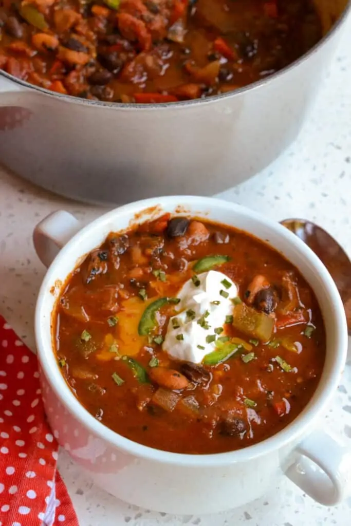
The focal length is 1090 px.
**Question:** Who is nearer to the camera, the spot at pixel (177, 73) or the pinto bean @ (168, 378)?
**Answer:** the pinto bean @ (168, 378)

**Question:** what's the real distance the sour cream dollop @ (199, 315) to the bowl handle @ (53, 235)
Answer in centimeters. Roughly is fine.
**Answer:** 7 cm

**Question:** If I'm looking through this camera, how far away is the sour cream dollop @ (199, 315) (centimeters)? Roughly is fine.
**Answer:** 42 cm

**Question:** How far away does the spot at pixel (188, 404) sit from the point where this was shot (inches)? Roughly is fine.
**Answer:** 16 in

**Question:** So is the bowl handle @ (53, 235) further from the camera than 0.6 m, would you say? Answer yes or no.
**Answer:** no

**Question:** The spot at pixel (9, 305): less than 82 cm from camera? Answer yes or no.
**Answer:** yes

